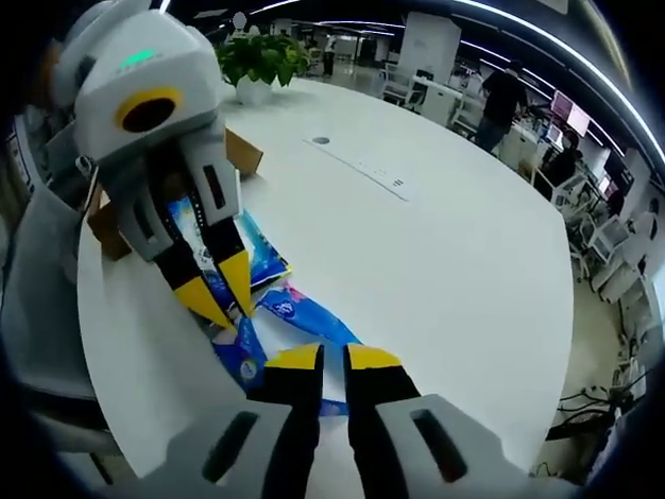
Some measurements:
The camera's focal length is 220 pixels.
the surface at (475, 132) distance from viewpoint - 211 cm
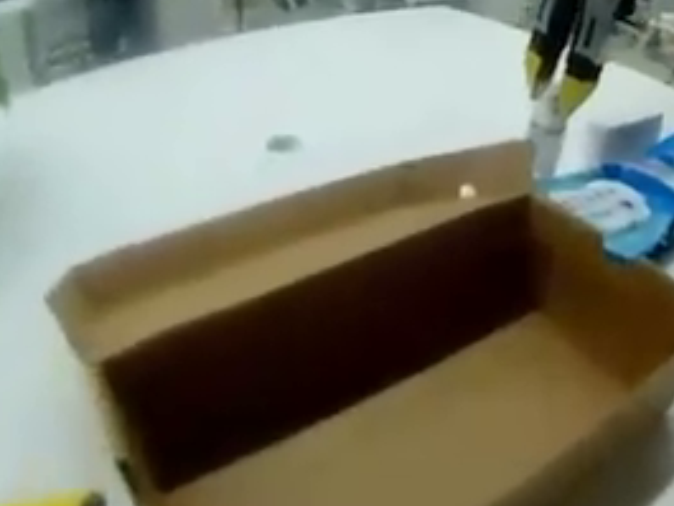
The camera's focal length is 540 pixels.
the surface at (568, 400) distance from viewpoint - 31 cm
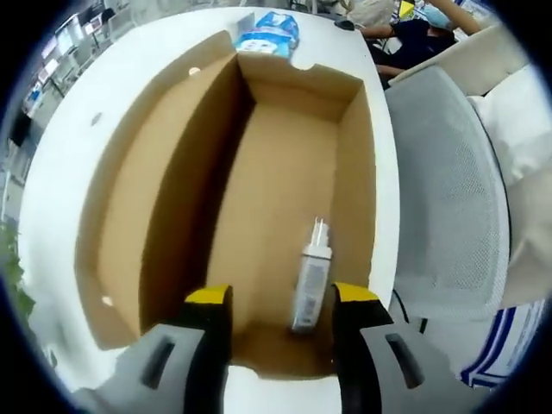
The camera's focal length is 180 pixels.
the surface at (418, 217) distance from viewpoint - 22 cm
